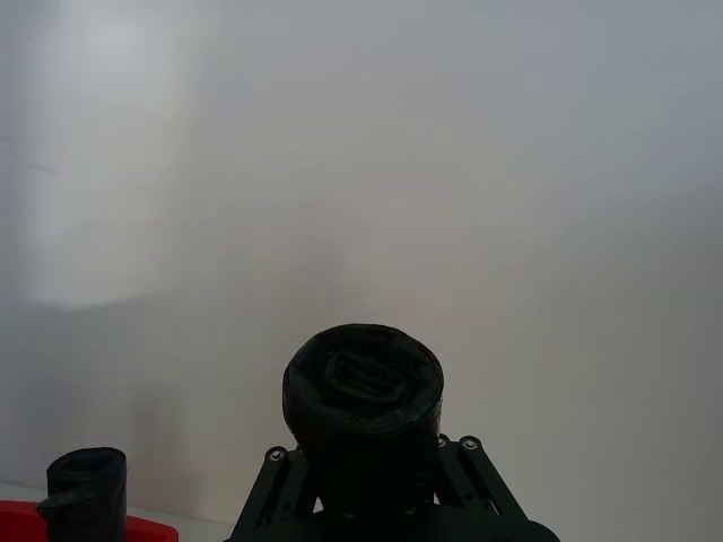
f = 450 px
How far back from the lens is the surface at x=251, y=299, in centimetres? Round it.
43 centimetres from the camera.
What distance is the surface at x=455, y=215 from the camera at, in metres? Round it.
It's roughly 0.40 metres from the lens.
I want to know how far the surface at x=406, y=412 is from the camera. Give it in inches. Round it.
It's 4 inches away.
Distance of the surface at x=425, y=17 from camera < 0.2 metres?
No
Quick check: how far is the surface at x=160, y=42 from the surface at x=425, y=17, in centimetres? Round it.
My estimate is 23 centimetres.
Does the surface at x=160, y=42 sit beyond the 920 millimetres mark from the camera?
No
